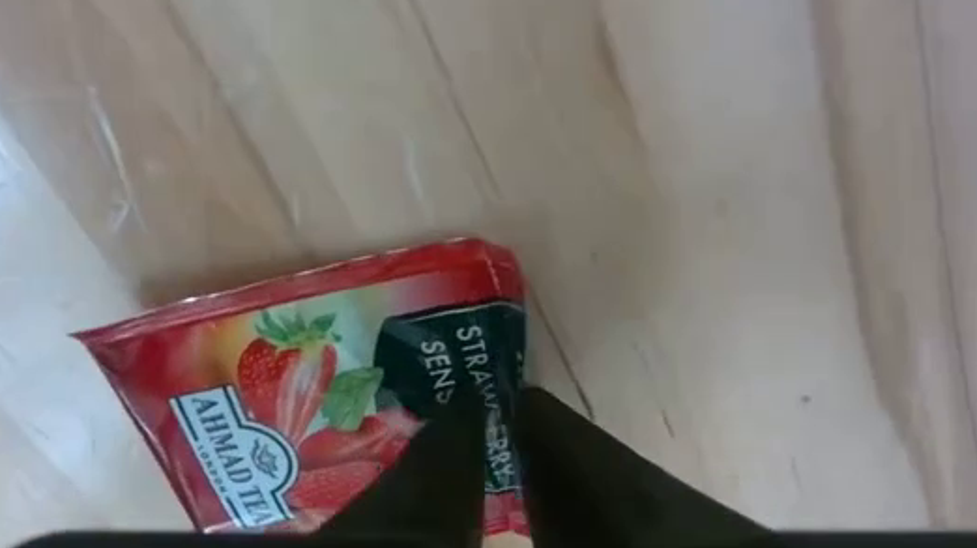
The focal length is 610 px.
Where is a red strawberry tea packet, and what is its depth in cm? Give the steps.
Location: (283, 374)
Endpoints: (117, 393), (516, 386)
Size in the image = √((516 - 117)² + (393 - 386)²) = 399 px
True size ≈ 6.6 cm
Depth = focal length · true size / size in the image = 610 · 6.6 / 399 = 10.1 cm
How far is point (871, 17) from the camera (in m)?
0.074
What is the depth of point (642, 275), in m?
0.094
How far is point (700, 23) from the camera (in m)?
0.076
